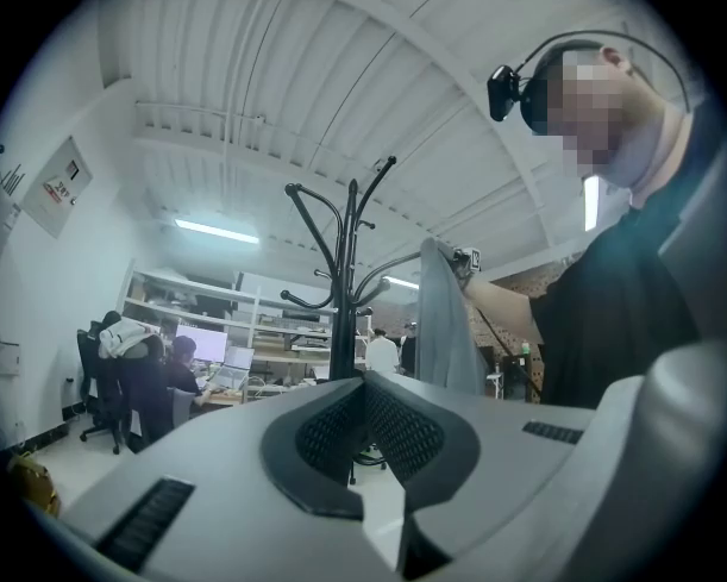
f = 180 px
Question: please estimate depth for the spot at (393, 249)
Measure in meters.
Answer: About 3.03 meters

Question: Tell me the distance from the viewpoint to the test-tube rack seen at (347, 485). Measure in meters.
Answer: No test-tube rack in this image

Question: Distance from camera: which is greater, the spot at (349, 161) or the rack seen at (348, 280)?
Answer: The spot at (349, 161)

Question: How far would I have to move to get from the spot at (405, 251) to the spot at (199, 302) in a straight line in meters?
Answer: About 4.39 meters

